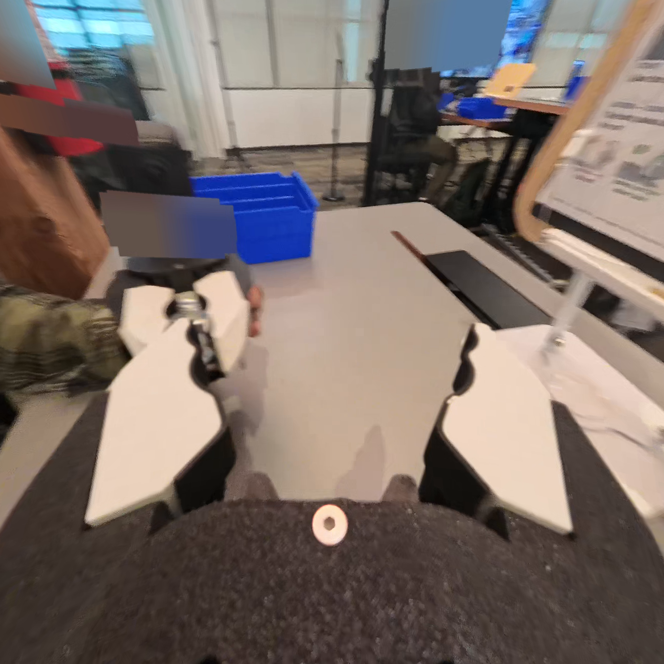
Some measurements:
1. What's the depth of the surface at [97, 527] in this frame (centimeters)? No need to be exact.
5 centimeters
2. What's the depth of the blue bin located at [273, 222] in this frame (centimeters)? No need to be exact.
47 centimeters
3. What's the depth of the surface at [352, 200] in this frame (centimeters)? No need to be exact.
294 centimeters
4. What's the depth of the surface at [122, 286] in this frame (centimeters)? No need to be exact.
19 centimeters
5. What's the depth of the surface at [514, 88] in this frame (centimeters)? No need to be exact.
205 centimeters
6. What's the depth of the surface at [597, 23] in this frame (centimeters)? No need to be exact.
439 centimeters
